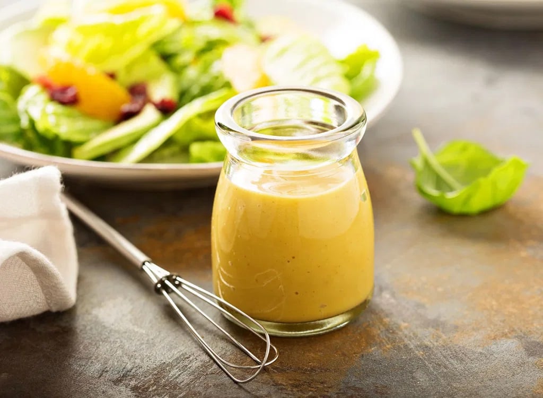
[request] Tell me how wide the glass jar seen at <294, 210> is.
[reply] 5.1 cm
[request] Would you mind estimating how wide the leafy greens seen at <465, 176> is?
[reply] 2.9 cm
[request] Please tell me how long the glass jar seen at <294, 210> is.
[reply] 8.0 cm
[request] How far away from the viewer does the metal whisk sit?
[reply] 38.1 cm
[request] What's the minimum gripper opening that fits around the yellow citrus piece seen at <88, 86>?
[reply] 1.9 cm
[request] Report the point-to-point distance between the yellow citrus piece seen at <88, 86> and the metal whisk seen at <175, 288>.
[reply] 13.6 cm
